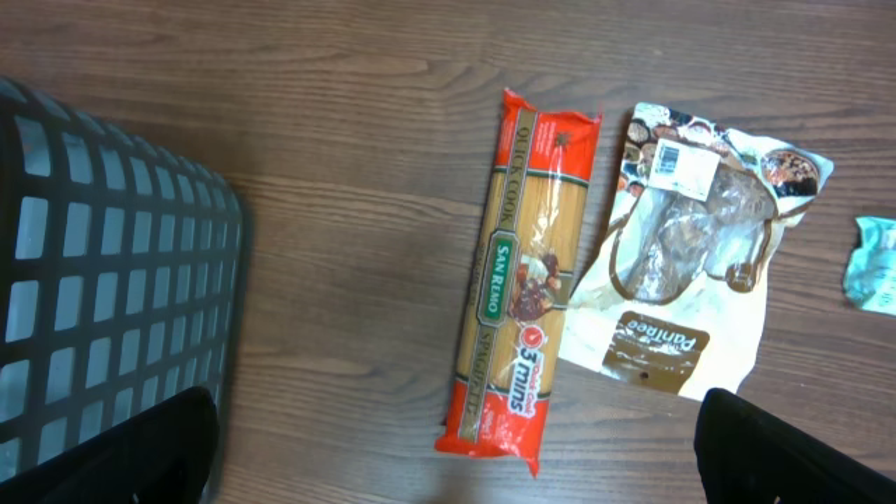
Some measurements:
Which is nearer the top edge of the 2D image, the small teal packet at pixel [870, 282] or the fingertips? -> the small teal packet at pixel [870, 282]
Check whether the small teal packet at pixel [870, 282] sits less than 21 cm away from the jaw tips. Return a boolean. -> false
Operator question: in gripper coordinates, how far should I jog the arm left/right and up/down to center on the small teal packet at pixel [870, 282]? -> 34.9 cm to the right / 11.4 cm down
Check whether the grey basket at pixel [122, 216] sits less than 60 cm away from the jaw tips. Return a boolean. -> true
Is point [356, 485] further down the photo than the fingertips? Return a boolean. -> true
